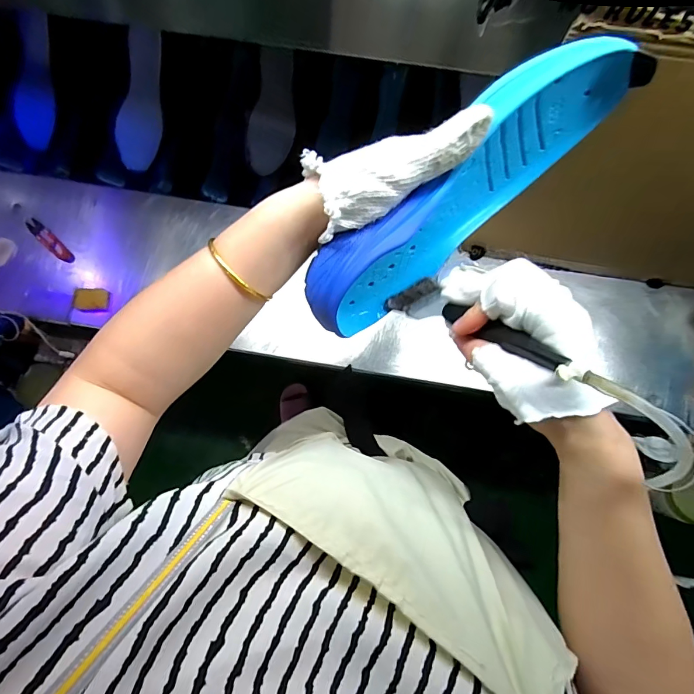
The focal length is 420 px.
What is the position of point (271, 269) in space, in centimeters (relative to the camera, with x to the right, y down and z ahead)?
(-5.4, -5.5, 29.6)

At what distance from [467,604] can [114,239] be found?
742 millimetres

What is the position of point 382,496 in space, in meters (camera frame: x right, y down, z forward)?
(0.022, 0.093, 0.259)

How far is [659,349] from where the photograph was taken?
67.0 cm

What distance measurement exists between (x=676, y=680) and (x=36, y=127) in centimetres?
110.3

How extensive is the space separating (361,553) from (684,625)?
21.5 cm

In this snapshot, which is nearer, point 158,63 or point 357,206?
point 357,206

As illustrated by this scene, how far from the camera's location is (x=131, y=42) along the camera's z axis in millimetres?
709

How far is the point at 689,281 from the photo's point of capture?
648 mm

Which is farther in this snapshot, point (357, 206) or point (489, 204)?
point (489, 204)

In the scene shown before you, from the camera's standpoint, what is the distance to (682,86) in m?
0.48

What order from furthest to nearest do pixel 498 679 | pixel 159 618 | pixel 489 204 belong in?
pixel 489 204
pixel 498 679
pixel 159 618

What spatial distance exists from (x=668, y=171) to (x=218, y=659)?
27.03 inches

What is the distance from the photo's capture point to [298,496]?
242 millimetres

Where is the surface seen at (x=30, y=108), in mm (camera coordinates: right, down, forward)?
(-576, -434, 759)

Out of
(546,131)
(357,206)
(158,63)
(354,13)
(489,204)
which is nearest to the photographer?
(357,206)

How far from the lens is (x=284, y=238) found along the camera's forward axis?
0.940ft

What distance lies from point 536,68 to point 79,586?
0.35 metres

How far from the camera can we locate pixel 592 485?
250 millimetres

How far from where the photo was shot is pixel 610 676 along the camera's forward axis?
10.00 inches

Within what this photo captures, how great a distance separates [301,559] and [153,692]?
0.08 m

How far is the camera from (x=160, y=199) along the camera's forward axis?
72.1 centimetres

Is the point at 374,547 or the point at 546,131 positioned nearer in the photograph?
the point at 374,547
